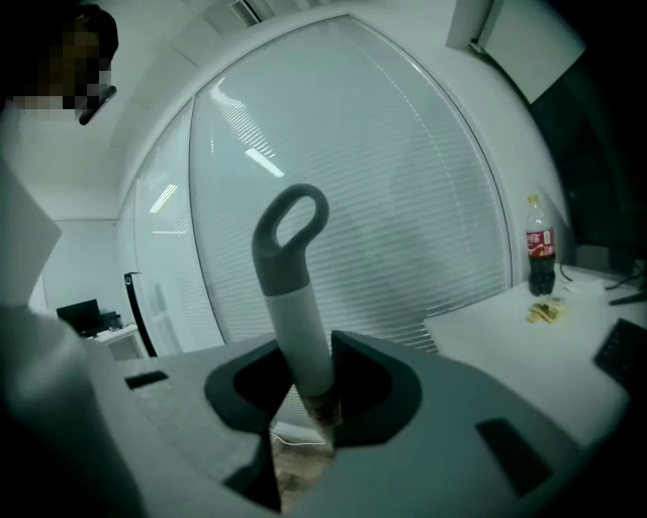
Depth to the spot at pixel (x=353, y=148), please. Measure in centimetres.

38.5

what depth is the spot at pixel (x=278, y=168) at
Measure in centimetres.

45.4

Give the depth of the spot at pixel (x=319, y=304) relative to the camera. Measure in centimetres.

46.4

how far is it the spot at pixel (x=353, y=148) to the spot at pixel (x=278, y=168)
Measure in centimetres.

24.5

